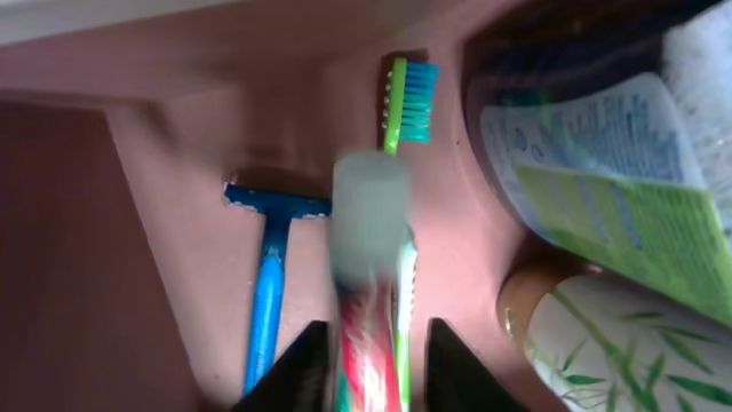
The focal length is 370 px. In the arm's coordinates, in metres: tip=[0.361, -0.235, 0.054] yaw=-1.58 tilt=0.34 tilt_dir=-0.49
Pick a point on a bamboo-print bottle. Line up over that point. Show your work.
Bamboo-print bottle: pixel (619, 342)
Going straight down, the gripper lands at: (364, 338)
Error right in the picture ≈ 0.077 m
Error up in the picture ≈ -0.007 m
Picture right, in the arm's axes = (cos(yaw), sin(yaw)) = (cos(-1.58), sin(-1.58)) = (-0.009, -1.000)
Picture up, in the arm's axes = (-sin(yaw), cos(yaw)) = (1.000, -0.009)
Move = error right × picture right + error up × picture up = 0.077 × (-0.009, -1.000) + (-0.007) × (1.000, -0.009) = (-0.008, -0.077) m
New position = tip + move = (0.361, -0.235) + (-0.008, -0.077) = (0.353, -0.312) m
Distance to move = √((-0.008)² + (-0.077)²) = 0.077 m
Lined up to begin with (within 0.02 m)? 0.077 ≥ 0.02, so no
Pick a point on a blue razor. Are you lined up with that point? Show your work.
Blue razor: pixel (271, 285)
Going straight down, the gripper lands at: (364, 338)
Error right in the picture ≈ -0.028 m
Error up in the picture ≈ -0.006 m (measured parallel to the ground, though from here the point appears above the landing spot)
Picture right, in the arm's axes = (cos(yaw), sin(yaw)) = (cos(-1.58), sin(-1.58)) = (-0.009, -1.000)
Picture up, in the arm's axes = (-sin(yaw), cos(yaw)) = (1.000, -0.009)
Move = error right × picture right + error up × picture up = -0.028 × (-0.009, -1.000) + (-0.006) × (1.000, -0.009) = (-0.006, 0.028) m
New position = tip + move = (0.361, -0.235) + (-0.006, 0.028) = (0.355, -0.207) m
Distance to move = √((-0.006)² + 0.028²) = 0.029 m
Lined up (within 0.02 m)? 0.029 ≥ 0.02, so no
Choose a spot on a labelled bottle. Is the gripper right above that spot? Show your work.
Labelled bottle: pixel (605, 182)
Going straight down, the gripper lands at: (364, 338)
Error right in the picture ≈ 0.056 m
Error up in the picture ≈ 0.041 m
Picture right, in the arm's axes = (cos(yaw), sin(yaw)) = (cos(-1.58), sin(-1.58)) = (-0.009, -1.000)
Picture up, in the arm's axes = (-sin(yaw), cos(yaw)) = (1.000, -0.009)
Move = error right × picture right + error up × picture up = 0.056 × (-0.009, -1.000) + 0.041 × (1.000, -0.009) = (0.040, -0.056) m
New position = tip + move = (0.361, -0.235) + (0.040, -0.056) = (0.401, -0.291) m
Distance to move = √(0.040² + (-0.056)²) = 0.069 m
Lined up (within 0.02 m)? 0.069 ≥ 0.02, so no
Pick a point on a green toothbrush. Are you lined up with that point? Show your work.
Green toothbrush: pixel (407, 103)
Going straight down, the gripper lands at: (364, 338)
Error right in the picture ≈ 0.024 m
Error up in the picture ≈ 0.065 m
Picture right, in the arm's axes = (cos(yaw), sin(yaw)) = (cos(-1.58), sin(-1.58)) = (-0.009, -1.000)
Picture up, in the arm's axes = (-sin(yaw), cos(yaw)) = (1.000, -0.009)
Move = error right × picture right + error up × picture up = 0.024 × (-0.009, -1.000) + 0.065 × (1.000, -0.009) = (0.065, -0.025) m
New position = tip + move = (0.361, -0.235) + (0.065, -0.025) = (0.426, -0.260) m
Distance to move = √(0.065² + (-0.025)²) = 0.070 m
Lined up (within 0.02 m)? 0.070 ≥ 0.02, so no
